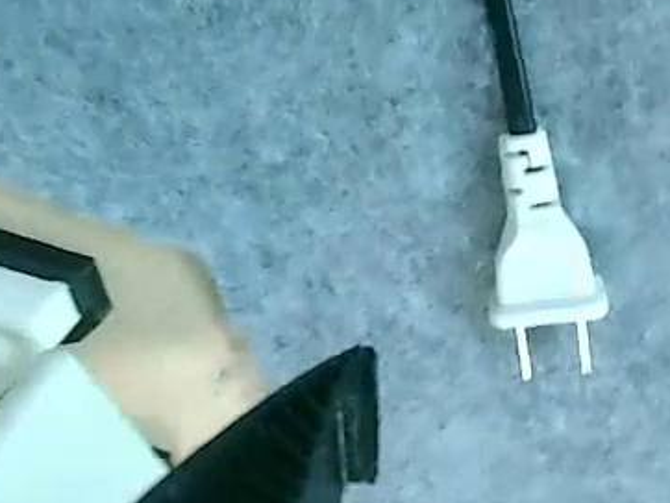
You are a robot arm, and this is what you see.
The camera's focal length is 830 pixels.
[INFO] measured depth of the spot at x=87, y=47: 161 mm.
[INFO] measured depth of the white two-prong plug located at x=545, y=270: 176 mm.
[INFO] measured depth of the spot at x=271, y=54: 158 mm.
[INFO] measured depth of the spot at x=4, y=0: 158 mm.
